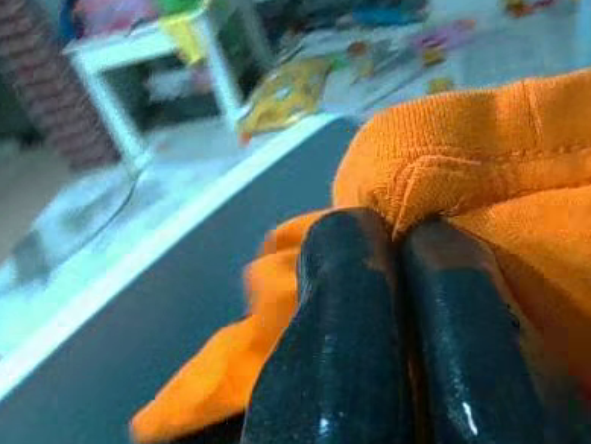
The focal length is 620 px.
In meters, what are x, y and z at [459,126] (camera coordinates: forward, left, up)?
(0.097, -0.027, 0.015)

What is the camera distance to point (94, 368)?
1.040ft

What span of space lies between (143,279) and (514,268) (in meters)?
0.262

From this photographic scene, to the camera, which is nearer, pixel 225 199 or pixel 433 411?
pixel 433 411

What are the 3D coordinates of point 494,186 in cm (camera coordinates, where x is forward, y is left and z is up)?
(9.6, -3.2, 0.6)

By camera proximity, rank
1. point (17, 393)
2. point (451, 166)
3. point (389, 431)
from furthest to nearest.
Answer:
point (17, 393) > point (451, 166) > point (389, 431)

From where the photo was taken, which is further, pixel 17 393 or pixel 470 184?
pixel 17 393

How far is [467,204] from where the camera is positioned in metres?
0.096

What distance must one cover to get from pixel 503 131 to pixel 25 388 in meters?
0.270

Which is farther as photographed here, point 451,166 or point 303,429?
point 451,166

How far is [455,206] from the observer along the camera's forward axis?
9.5 centimetres

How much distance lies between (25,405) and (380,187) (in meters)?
0.261

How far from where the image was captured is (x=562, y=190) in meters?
0.096

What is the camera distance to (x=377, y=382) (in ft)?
0.198

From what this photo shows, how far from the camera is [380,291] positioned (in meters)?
0.071

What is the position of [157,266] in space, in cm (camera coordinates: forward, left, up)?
(33.6, 7.2, -2.4)

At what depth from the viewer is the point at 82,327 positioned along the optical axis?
0.313 meters

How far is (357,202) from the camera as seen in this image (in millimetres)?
95

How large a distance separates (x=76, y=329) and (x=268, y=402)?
0.886 ft

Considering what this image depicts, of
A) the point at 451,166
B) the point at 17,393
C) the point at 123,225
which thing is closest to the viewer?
the point at 451,166

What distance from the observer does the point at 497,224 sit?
0.096 metres

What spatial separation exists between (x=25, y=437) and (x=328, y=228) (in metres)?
0.268

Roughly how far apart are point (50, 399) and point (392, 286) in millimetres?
274
